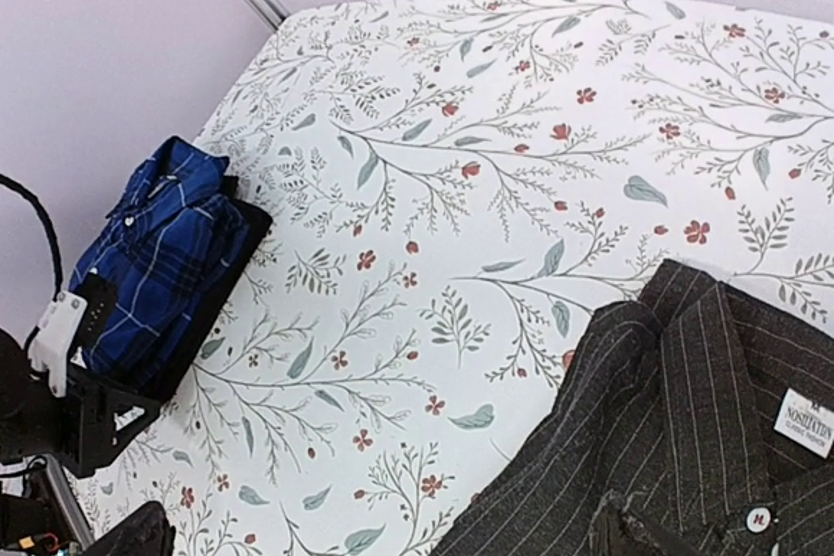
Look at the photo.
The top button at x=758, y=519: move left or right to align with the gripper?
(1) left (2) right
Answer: (1)
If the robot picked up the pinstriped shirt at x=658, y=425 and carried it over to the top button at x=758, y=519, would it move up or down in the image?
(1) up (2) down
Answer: (2)
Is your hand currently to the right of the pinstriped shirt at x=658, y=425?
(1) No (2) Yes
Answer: (1)
